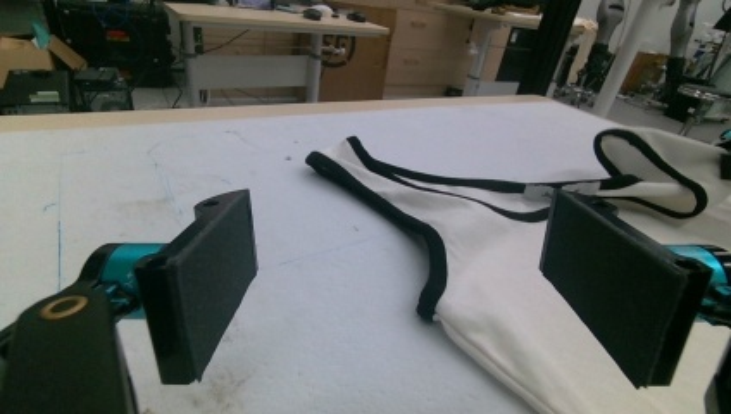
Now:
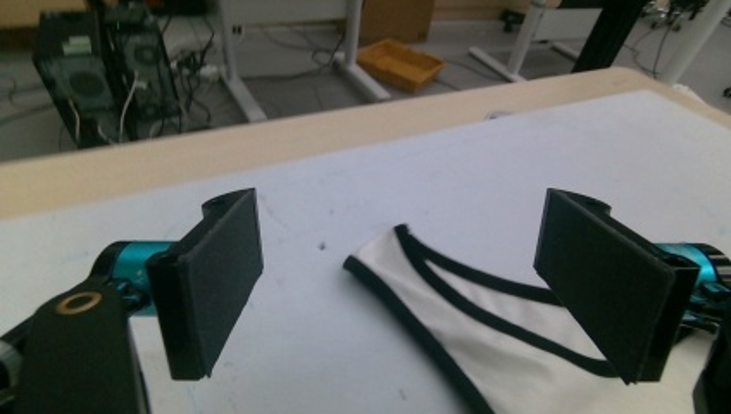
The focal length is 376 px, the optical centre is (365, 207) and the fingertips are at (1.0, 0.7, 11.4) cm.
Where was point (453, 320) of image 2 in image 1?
[396, 187]
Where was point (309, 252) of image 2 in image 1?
[277, 160]
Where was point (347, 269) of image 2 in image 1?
[309, 165]
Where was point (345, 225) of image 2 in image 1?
[307, 148]
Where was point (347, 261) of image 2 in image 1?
[309, 156]
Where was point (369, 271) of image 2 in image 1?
[327, 158]
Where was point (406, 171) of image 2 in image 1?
[357, 123]
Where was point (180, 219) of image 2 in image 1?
[165, 140]
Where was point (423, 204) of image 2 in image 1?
[371, 138]
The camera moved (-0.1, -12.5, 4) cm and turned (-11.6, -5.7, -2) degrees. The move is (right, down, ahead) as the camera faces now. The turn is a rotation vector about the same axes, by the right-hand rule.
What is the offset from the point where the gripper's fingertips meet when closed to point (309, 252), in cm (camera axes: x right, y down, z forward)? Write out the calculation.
Match in image 1: (277, 160)
Lens distortion: small
With the camera's turn undone = (277, 160) rotated by (11.6, 5.7, 2) degrees = (316, 79)
Parallax in y = 79 − 252 = -173 px
Pixels from centre = 79 − 207 = -128 px
Depth = (focal length × move down − pixels from centre × move ahead) / parallax = (376 × (-12.5) − (-128) × 4) / (-173) = (-4700 − (-512)) / (-173) = -4188 / (-173) = 24.2 cm
Right of the camera = (x − centre x) × depth / focal length = (309 − 365) × 24.2 / 376 = -3.6 cm
Down from the camera = (y − centre y) × depth / focal length = (252 − 207) × 24.2 / 376 = 2.9 cm
From the fingertips = (right, down, depth) − fingertips = (-3.6, 2.9, 24.2) − (1.0, 0.7, 11.4) = (-4.6, 2.2, 12.8) cm
Is that point where the fingertips would close? no
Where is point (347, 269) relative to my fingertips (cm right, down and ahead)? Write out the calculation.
Match in image 1: (309, 165)
Lens distortion: small
With the camera's turn undone = (309, 165) rotated by (11.6, 5.7, 2) degrees = (348, 84)
Parallax in y = 84 − 269 = -185 px
Pixels from centre = 84 − 207 = -123 px
Depth = (focal length × move down − pixels from centre × move ahead) / parallax = (376 × (-12.5) − (-123) × 4) / (-185) = (-4700 − (-492)) / (-185) = -4208 / (-185) = 22.7 cm
Right of the camera = (x − centre x) × depth / focal length = (347 − 365) × 22.7 / 376 = -1.1 cm
Down from the camera = (y − centre y) × depth / focal length = (269 − 207) × 22.7 / 376 = 3.7 cm
From the fingertips = (right, down, depth) − fingertips = (-1.1, 3.7, 22.7) − (1.0, 0.7, 11.4) = (-2.1, 3.0, 11.3) cm
Is that point where the fingertips would close? no
